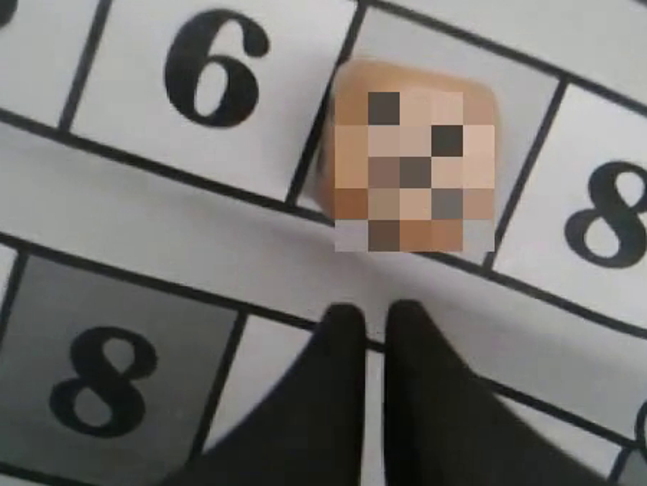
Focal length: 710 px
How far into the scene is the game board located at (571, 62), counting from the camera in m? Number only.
0.147
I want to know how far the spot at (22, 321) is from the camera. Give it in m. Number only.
0.151
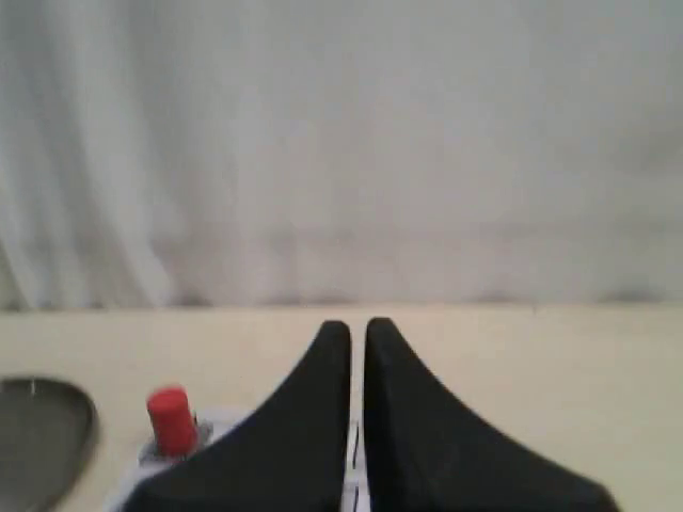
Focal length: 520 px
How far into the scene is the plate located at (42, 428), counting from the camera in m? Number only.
0.505
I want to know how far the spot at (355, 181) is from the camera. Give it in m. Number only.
0.632
